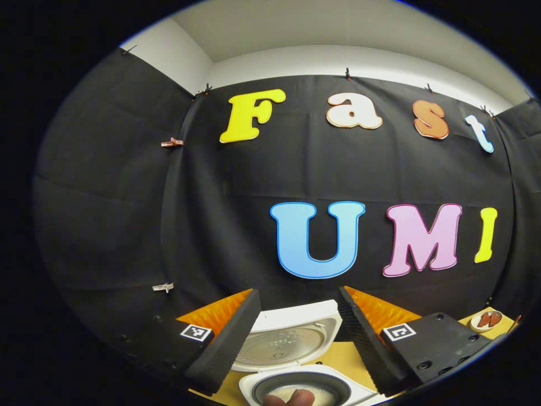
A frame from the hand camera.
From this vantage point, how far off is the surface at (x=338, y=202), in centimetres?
Approximately 59.5 centimetres.
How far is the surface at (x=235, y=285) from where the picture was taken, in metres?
0.642 metres from the camera.
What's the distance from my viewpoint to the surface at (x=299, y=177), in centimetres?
Maybe 64.5 centimetres.
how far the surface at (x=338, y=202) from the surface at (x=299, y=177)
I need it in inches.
Roughly 6.9 inches in a straight line.
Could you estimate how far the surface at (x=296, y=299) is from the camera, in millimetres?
577 millimetres, roughly.
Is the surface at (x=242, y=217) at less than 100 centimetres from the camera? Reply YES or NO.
YES.
